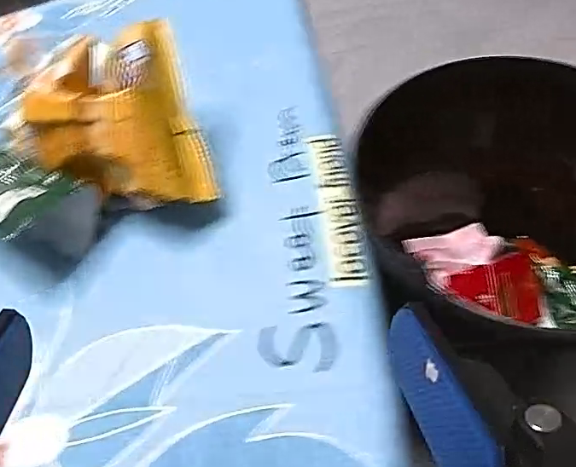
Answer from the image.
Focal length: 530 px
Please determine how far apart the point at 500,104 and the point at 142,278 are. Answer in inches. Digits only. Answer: 10.3
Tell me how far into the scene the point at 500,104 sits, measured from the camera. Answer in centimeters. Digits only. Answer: 34.1
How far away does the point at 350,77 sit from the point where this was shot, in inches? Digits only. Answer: 43.3
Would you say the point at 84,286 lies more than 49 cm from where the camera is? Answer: No.
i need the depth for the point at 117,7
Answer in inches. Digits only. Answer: 20.1
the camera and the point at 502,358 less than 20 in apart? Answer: Yes.
